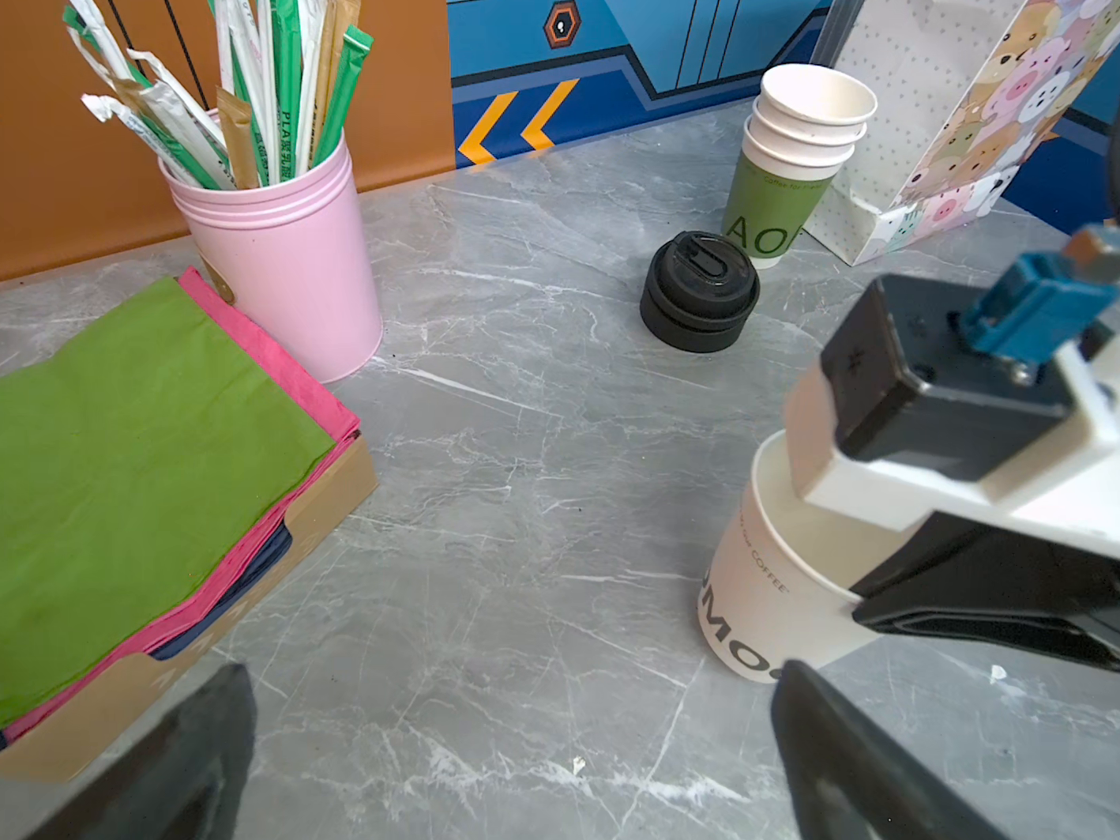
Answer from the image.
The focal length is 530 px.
The breadth of the black sip lid is about 8.6 cm.
Comparing the black sip lid with the cardboard tray, the object at greater depth is the black sip lid.
The z-distance from the camera to the green napkin is 29.9 cm.
The white paper cup seen at (x=816, y=103) sits 43.9 cm from the camera.
